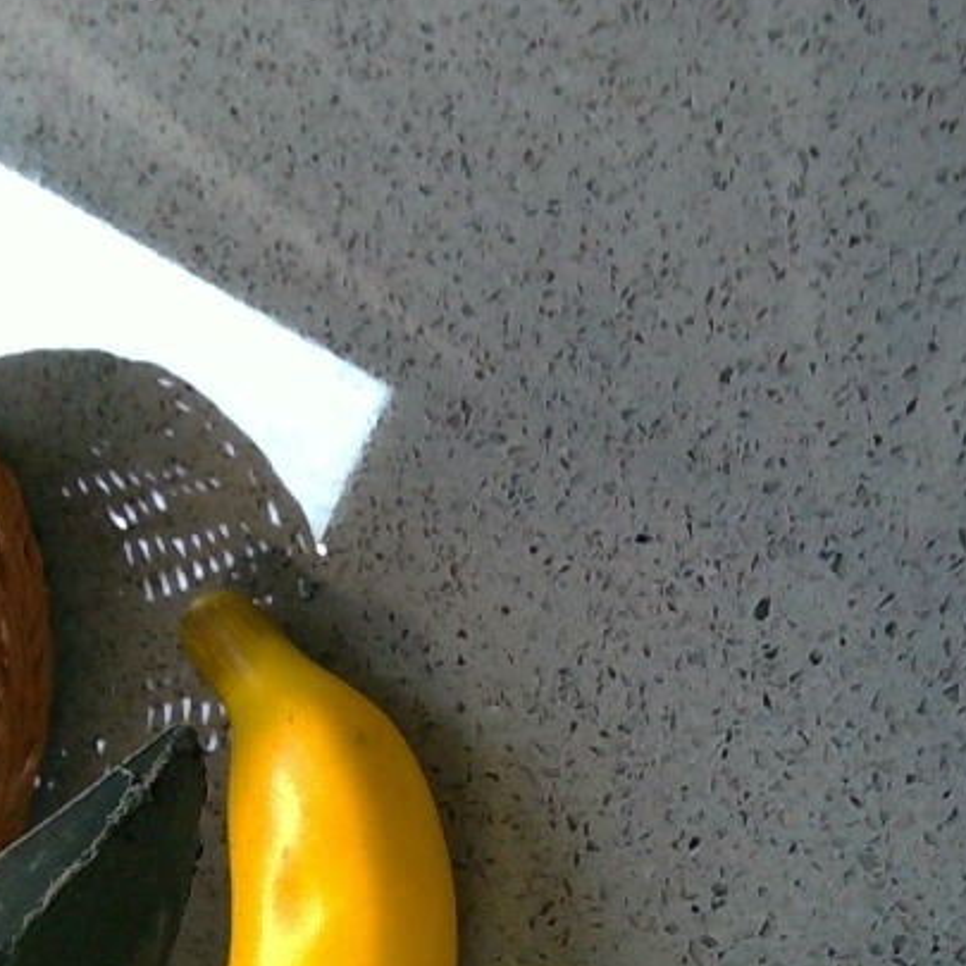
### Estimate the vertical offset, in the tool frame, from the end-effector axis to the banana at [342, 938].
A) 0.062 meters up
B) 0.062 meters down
B

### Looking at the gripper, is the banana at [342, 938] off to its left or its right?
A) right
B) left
B

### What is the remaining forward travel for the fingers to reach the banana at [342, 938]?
0.025 meters

